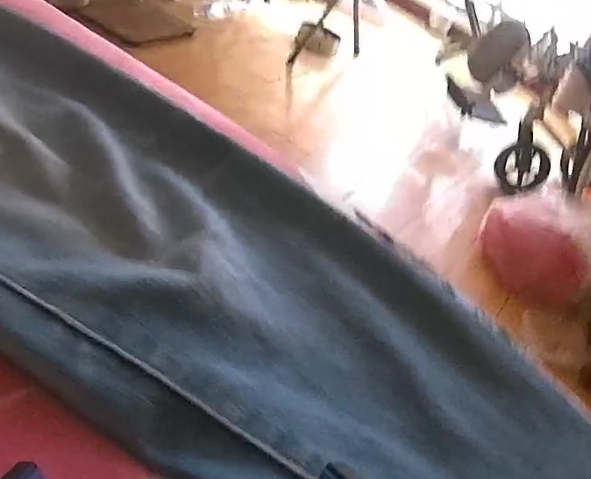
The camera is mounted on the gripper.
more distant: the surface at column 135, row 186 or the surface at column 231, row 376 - The surface at column 135, row 186.
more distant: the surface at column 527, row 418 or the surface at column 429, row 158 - The surface at column 429, row 158.
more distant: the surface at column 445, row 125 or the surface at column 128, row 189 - The surface at column 445, row 125.
